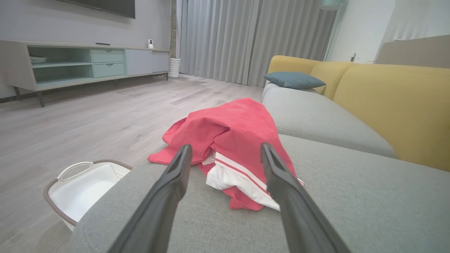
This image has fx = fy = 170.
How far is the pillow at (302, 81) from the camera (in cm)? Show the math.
Real size ~ 63.2 cm
Endpoints: (264, 75), (324, 85)
Size in pixels = sqrt((324 - 264)**2 + (85 - 75)**2) = 61 px
Distance = focal length * real size / size in pixels = 170 * 63.2 / 61 = 176.1 cm
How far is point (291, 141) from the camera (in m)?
0.499
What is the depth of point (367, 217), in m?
0.264
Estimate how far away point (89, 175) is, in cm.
60.7
